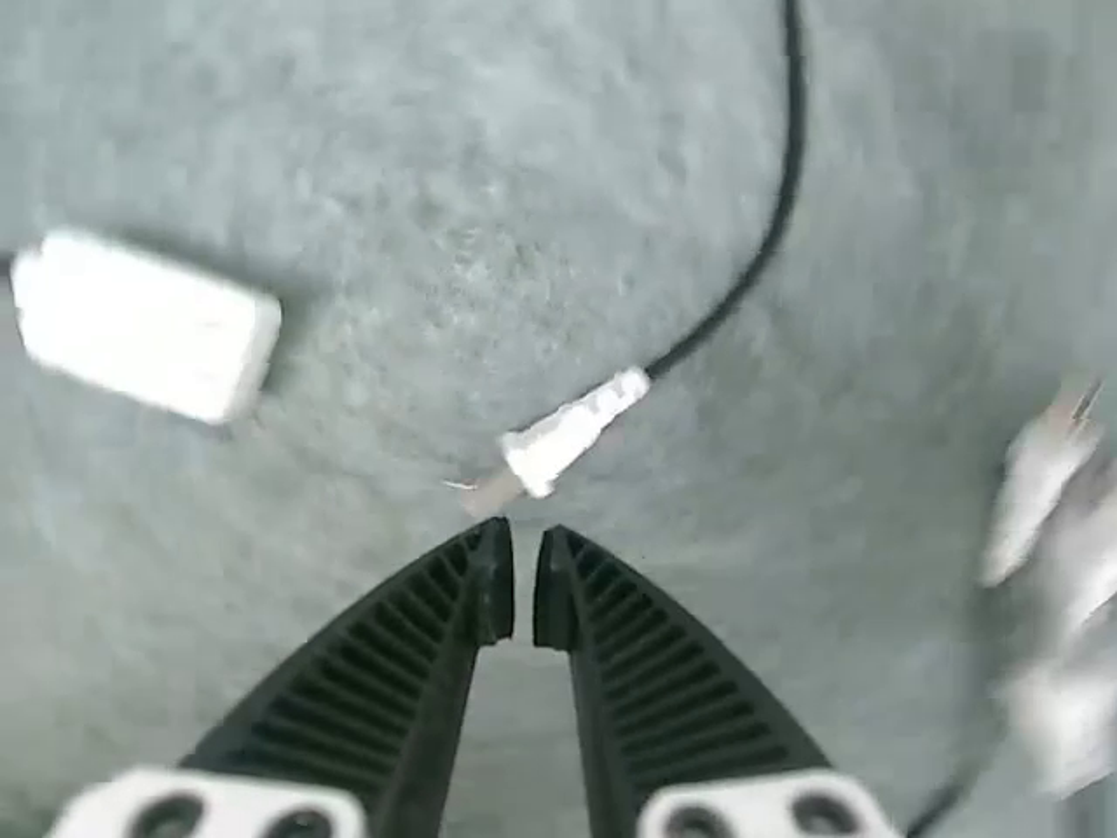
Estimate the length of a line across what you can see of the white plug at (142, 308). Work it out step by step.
True size: about 3.2 cm
Edge pixels: (114, 392), (160, 256)
Size in pixels = sqrt((160 - 114)^2 + (392 - 256)^2) = 144 px
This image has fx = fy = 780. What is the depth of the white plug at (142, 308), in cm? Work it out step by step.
Distance from the camera = focal length * true size / size in pixels = 780 * 3.2 / 144 = 17.3 cm
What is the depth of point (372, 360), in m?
0.200
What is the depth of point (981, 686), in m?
0.233
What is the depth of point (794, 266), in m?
0.205
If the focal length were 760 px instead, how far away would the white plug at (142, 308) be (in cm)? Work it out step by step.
Distance from the camera = focal length * true size / size in pixels = 760 * 3.2 / 144 = 16.9 cm
